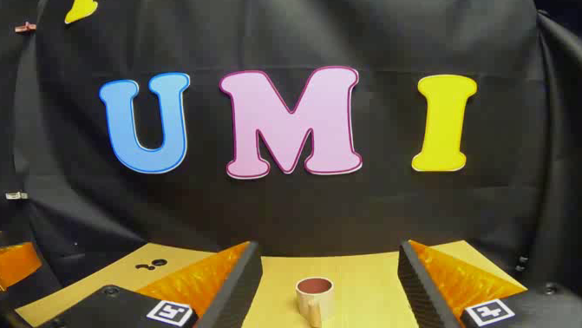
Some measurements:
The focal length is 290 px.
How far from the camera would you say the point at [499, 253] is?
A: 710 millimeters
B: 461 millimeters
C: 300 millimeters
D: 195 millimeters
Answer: A
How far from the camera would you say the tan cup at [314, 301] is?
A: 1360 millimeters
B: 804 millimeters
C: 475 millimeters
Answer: C
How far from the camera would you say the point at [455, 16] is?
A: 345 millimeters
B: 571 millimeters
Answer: B
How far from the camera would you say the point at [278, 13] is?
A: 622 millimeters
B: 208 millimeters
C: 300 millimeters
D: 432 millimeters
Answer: A
